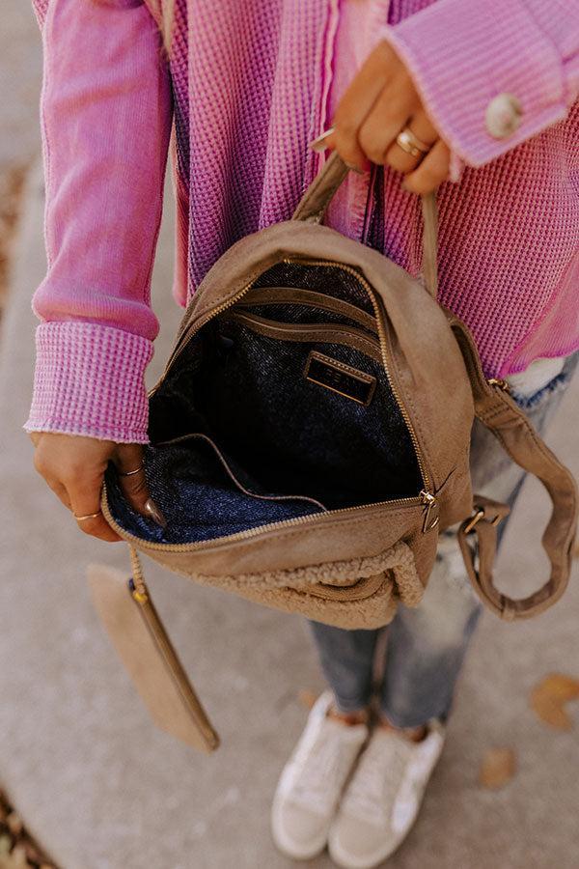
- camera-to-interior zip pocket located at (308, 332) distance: 90.7 centimetres.
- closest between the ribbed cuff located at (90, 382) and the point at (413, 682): The ribbed cuff located at (90, 382).
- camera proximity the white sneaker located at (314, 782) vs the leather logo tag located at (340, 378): The leather logo tag.
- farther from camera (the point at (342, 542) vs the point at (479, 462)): The point at (479, 462).
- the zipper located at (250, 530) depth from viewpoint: 84.5 centimetres.
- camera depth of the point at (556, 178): 81.3 centimetres.
